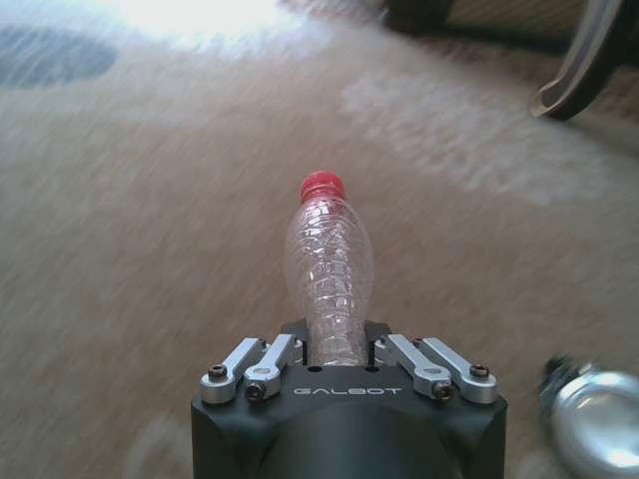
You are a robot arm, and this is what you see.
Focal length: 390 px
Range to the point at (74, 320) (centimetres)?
28.7 centimetres.
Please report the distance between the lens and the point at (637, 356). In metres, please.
0.339 metres.
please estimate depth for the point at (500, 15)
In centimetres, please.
105.8 centimetres.
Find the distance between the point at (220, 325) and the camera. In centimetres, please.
30.5 centimetres.
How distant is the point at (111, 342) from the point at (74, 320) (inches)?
1.4 inches.
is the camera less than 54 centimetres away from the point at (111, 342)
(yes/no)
Yes.
